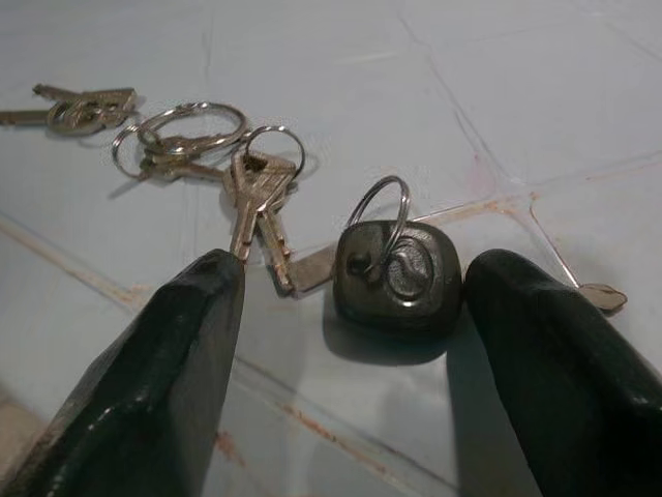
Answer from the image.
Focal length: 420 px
What is the depth value of point (x=458, y=458) in m? No need to be exact.
Answer: The depth is 0.08 meters.
Tell me how far into the scene point (x=476, y=349) sits, measured from the camera. Measure in m. No need to be exact.
Answer: 0.10 meters or so.
Locate the black key fob with one point.
Answer: (x=398, y=273)
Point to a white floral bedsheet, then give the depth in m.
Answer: There isn't a white floral bedsheet in this view.
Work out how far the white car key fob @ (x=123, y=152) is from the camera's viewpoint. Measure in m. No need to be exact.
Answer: I don't see any white car key fob in this image.
